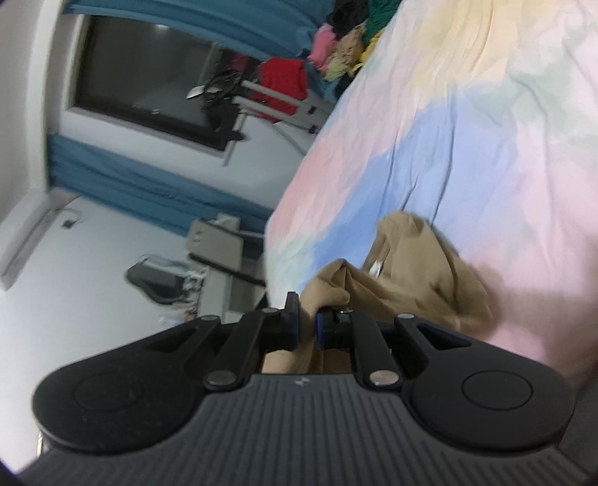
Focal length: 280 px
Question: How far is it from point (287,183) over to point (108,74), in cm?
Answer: 161.9 cm or so.

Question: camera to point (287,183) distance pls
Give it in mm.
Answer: Somewhere near 2002 mm.

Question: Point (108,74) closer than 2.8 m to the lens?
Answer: yes

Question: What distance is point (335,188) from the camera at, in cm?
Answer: It's 58.3 cm away.

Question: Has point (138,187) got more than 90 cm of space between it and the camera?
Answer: yes

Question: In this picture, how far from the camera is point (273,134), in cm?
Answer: 175.6 cm, roughly.

